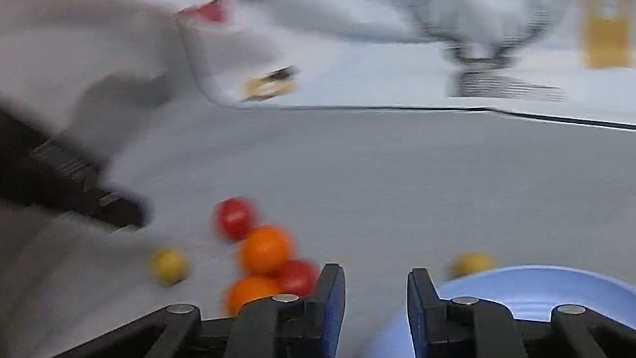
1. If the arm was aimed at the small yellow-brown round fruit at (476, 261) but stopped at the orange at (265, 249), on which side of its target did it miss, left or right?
left
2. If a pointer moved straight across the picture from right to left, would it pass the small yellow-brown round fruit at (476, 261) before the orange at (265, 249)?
yes
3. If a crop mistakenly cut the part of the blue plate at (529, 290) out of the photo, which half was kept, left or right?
left
